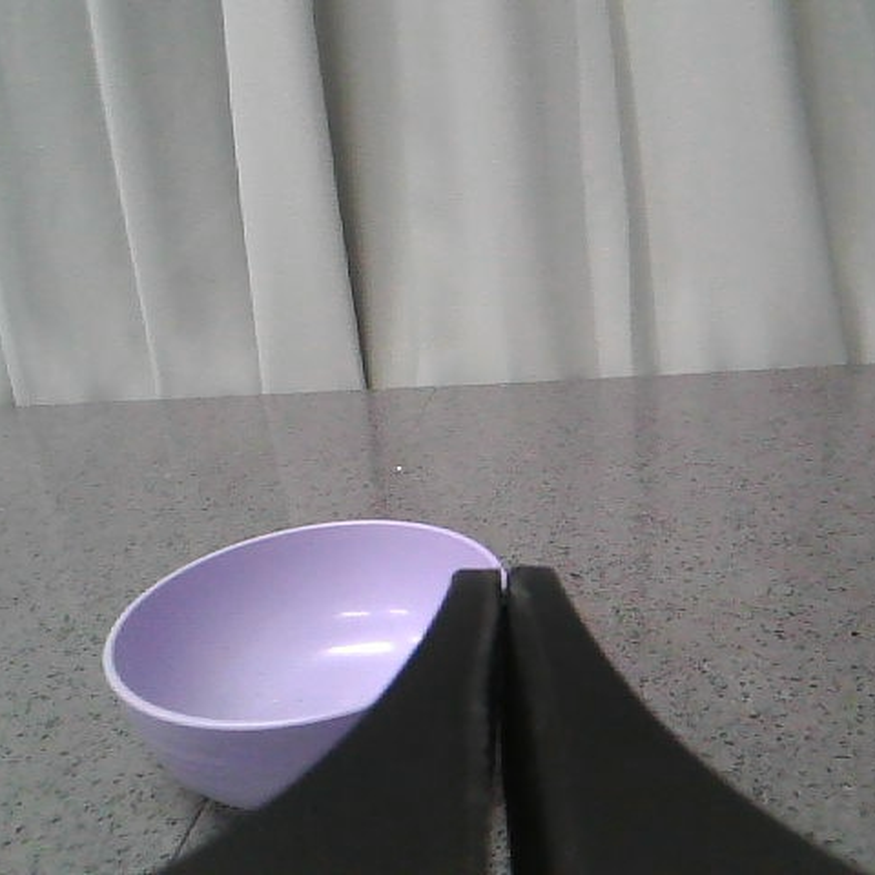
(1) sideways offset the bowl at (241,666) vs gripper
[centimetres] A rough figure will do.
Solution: left 10
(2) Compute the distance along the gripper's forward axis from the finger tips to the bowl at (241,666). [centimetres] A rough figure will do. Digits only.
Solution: 18
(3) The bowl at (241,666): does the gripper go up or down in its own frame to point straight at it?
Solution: down
